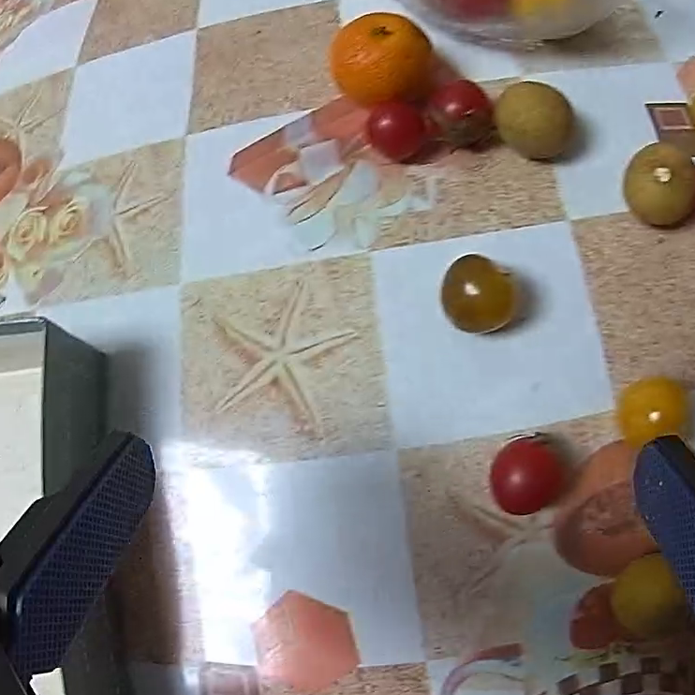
1. If a horizontal line sweeps up the photo from its bottom edge, which would it touch first, the red tomato at (527,469) or the small orange at (382,54)?
the red tomato
2. If the image's left-right axis were kept as is, which side of the small orange at (382,54) would the red tomato at (527,469) be on: right or left?
right
